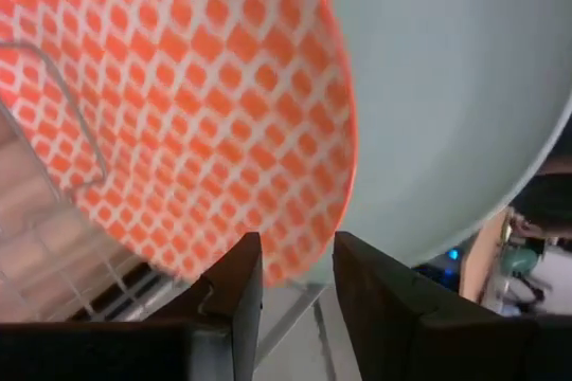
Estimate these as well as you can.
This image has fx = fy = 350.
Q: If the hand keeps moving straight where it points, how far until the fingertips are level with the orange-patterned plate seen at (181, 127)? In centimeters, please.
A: Roughly 4.8 cm.
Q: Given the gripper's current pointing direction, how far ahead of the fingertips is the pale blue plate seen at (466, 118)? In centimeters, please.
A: Roughly 7.5 cm.
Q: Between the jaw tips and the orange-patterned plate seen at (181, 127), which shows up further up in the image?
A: The orange-patterned plate seen at (181, 127).
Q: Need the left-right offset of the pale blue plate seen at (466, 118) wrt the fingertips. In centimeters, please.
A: Right by 8.4 cm.
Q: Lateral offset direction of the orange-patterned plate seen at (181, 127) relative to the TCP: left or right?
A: Left.
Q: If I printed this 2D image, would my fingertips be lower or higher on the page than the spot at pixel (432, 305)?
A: Higher.
